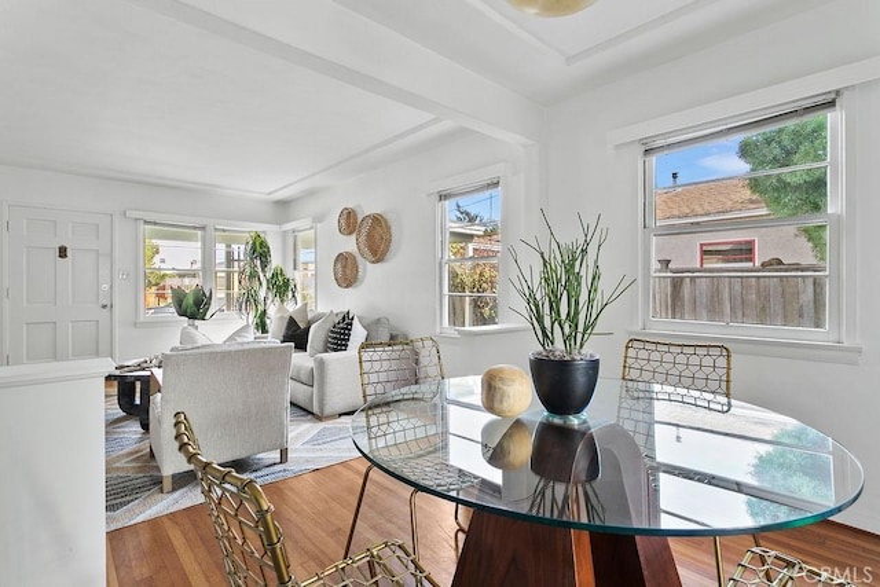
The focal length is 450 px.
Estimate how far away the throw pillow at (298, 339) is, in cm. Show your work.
Edge pixels: (283, 338), (308, 338)
Actual size ≈ 28.9 cm
Size in pixels = 308 − 283 = 25 px
Depth = focal length × actual size ÷ size in pixels = 450 × 28.9 ÷ 25 = 520.2 cm
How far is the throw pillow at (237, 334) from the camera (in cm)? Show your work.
Edge pixels: (223, 342), (253, 333)
Actual size ≈ 28.4 cm
Size in pixels = √((253 − 223)² + (342 − 333)²) = 31 px
Depth = focal length × actual size ÷ size in pixels = 450 × 28.4 ÷ 31 = 412.3 cm
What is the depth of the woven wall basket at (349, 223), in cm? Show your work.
Edge pixels: (348, 207), (348, 236)
Actual size ≈ 35.1 cm
Size in pixels = 236 − 207 = 29 px
Depth = focal length × actual size ÷ size in pixels = 450 × 35.1 ÷ 29 = 544.7 cm
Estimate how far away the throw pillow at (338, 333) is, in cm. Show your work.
Edge pixels: (345, 312), (336, 352)
Actual size ≈ 40.4 cm
Size in pixels = √((345 − 336)² + (352 − 312)²) = 41 px
Depth = focal length × actual size ÷ size in pixels = 450 × 40.4 ÷ 41 = 443.4 cm
